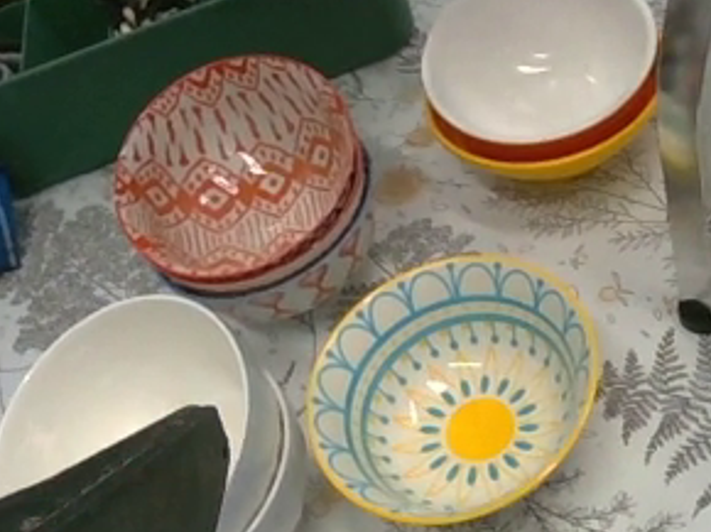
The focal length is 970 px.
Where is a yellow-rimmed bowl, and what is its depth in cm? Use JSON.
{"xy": [454, 388], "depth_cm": 43.5}
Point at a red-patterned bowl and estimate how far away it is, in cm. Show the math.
Pixel: (236, 167)
Edges: (145, 258), (324, 80)
Size in the image = sqrt((324 - 145)**2 + (258 - 80)**2) = 252 px
Real size ~ 11.7 cm
Depth = focal length * real size / size in the image = 970 * 11.7 / 252 = 45.0 cm
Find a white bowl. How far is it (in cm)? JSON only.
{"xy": [143, 359], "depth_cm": 39.3}
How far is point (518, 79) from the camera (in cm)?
52.6
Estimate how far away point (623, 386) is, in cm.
42.8
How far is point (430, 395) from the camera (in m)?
0.435
